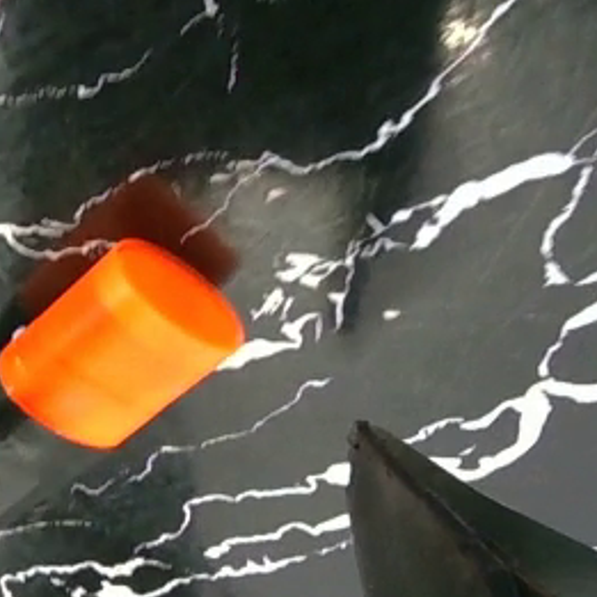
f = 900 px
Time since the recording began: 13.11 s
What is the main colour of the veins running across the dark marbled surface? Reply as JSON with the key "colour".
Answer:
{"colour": "white"}
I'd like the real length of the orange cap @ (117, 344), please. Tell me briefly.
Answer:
Approximately 35 mm.
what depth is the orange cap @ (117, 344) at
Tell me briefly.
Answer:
Its depth is about 132 mm.
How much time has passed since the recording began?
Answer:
13.11 s
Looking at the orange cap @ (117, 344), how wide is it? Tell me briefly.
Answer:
Just about 24 mm.
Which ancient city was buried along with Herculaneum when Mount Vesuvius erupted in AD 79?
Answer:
Pompeii was buried by the eruption of Mount Vesuvius in AD 79.
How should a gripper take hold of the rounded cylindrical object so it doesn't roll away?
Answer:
Grip gently across its curved sides
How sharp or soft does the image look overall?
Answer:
Somewhat soft and low-resolution
